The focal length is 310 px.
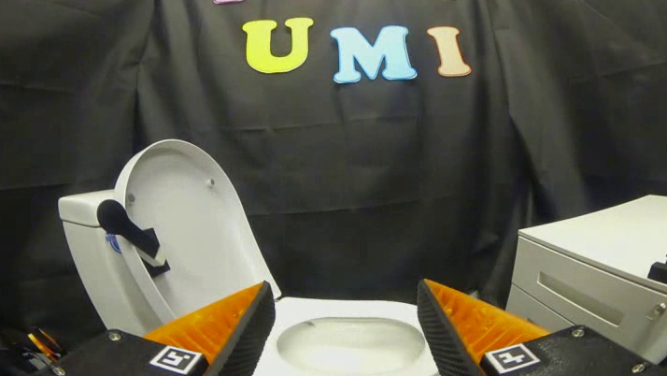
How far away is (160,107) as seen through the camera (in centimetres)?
108.4

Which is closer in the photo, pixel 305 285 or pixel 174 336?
pixel 174 336

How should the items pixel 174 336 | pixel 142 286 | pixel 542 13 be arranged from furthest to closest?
1. pixel 542 13
2. pixel 142 286
3. pixel 174 336

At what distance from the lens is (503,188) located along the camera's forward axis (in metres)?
1.170

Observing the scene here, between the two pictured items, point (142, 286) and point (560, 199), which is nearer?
point (142, 286)

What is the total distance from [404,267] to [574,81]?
1097 millimetres

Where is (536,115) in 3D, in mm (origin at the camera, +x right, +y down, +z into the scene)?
(812, -315, 999)

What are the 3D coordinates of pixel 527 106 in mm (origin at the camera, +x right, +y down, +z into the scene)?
(792, -368, 1029)

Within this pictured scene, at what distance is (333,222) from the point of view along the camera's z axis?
119.8 cm

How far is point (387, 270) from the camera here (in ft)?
4.055

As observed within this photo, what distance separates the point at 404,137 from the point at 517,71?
0.609m

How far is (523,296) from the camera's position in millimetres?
537

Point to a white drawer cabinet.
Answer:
[625,267]

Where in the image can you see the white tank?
(85, 212)

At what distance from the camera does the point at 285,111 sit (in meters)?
1.147

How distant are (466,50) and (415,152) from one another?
59.6 centimetres

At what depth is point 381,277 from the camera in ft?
4.063

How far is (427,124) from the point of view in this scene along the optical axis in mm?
1170

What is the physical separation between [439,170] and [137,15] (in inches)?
61.14
